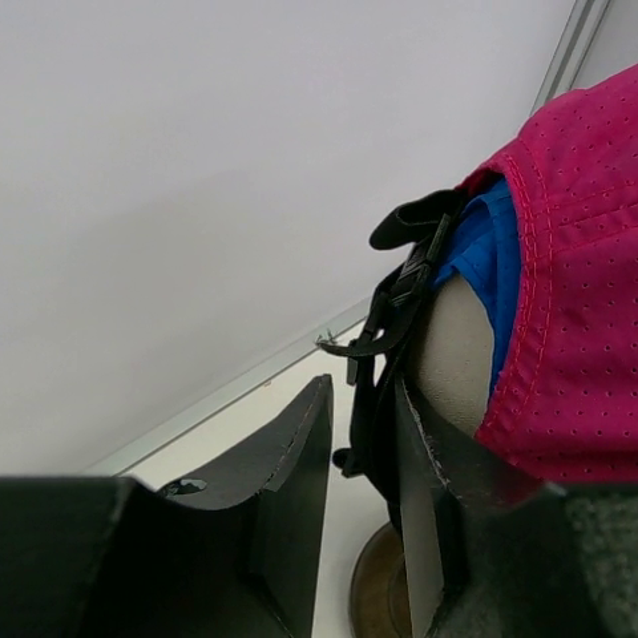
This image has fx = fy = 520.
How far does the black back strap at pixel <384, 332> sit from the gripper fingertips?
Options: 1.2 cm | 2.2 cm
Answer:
2.2 cm
